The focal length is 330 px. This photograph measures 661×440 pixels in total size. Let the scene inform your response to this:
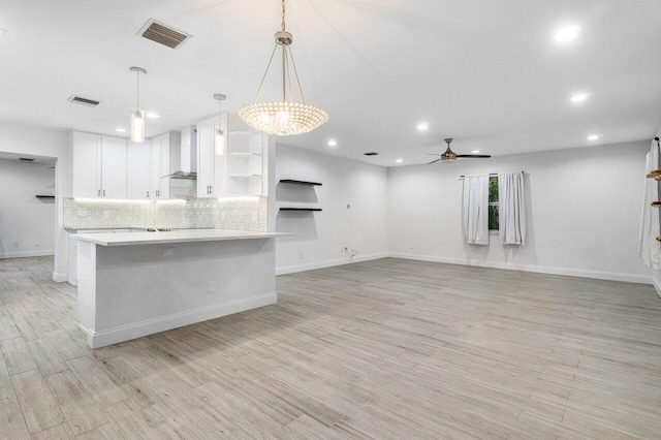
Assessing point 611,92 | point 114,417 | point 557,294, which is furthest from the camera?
point 557,294

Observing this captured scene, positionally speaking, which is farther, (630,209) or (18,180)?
(18,180)

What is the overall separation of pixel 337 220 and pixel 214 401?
613 cm

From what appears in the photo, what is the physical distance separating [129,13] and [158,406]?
268 cm

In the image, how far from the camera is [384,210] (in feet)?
31.8

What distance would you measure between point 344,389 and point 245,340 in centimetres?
128

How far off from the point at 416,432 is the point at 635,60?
362 centimetres

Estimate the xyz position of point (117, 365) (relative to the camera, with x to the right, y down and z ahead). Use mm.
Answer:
(-1716, 1168, 2656)

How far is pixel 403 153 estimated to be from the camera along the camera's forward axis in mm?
7504

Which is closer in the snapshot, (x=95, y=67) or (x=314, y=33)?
(x=314, y=33)

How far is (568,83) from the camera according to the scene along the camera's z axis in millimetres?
3471

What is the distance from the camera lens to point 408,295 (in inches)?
199

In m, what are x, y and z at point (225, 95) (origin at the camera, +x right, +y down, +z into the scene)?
(-1.25, -1.49, 3.94)

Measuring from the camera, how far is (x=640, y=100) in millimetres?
3969

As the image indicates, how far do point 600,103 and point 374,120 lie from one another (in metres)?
2.83

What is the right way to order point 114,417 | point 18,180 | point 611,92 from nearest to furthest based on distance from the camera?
point 114,417
point 611,92
point 18,180

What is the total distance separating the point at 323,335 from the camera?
11.0 feet

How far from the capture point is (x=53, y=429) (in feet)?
6.07

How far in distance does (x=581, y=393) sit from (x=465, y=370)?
753mm

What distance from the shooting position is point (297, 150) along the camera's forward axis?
23.5ft

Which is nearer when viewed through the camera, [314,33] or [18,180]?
[314,33]

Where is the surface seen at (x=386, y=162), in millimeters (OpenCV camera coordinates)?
(1509, -1537, 8852)

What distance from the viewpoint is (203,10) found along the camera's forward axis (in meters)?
2.28
